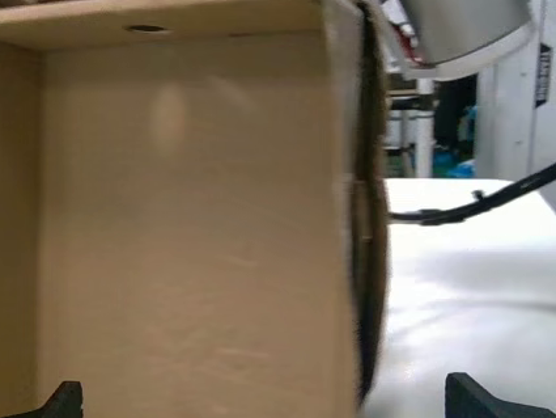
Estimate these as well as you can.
Input: Please give distance of point 414,298 from point 18,325. (in cm)
Output: 29.3 cm
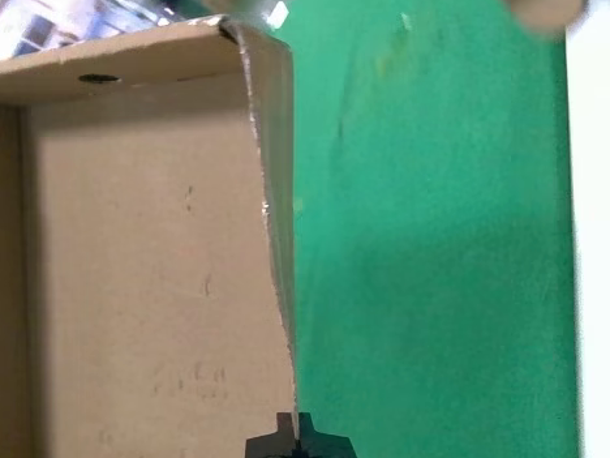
Input: Please give distance of point 331,131 from point 381,259. (in cm)
Output: 23.8 cm
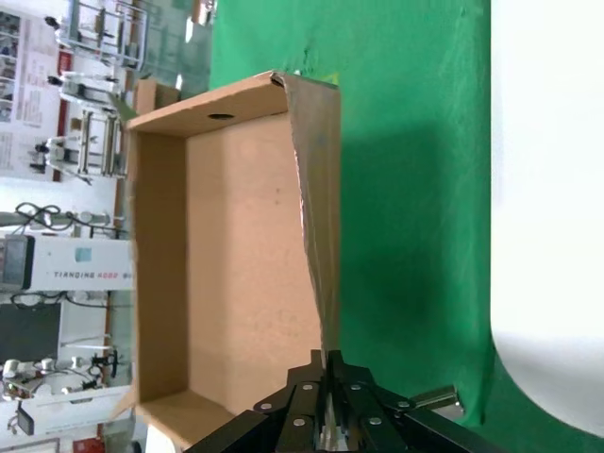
Input: Please give distance of point 38,317 from point 110,409. (in cm)
Output: 262.5 cm
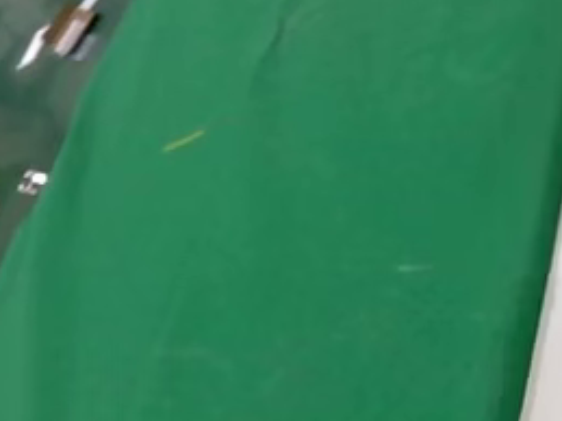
Input: Please give distance of point 16,155 from point 85,44. (in cm)
Output: 54.2 cm
